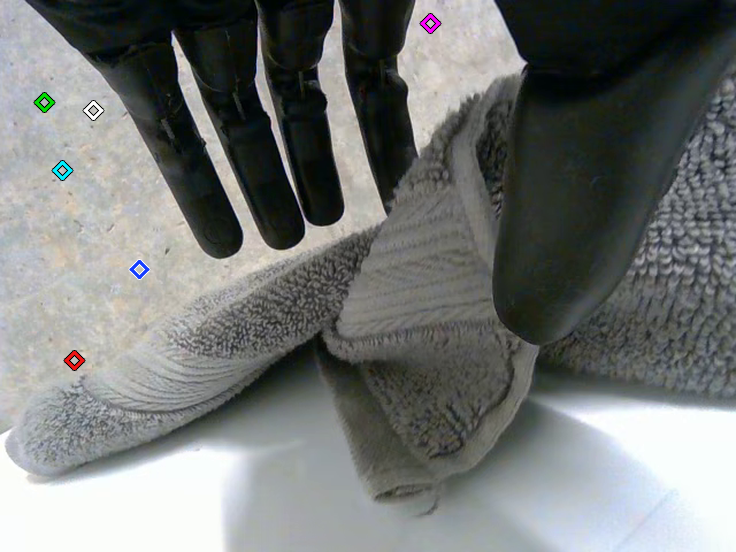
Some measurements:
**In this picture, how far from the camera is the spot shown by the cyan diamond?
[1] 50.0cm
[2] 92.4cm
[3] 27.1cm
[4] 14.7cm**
1

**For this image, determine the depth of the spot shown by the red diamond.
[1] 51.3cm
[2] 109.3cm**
1

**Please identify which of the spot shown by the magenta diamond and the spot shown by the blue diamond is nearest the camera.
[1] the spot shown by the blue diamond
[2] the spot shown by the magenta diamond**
1

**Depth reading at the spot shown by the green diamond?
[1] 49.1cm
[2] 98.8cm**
1

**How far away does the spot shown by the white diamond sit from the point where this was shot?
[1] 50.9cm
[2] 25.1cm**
1

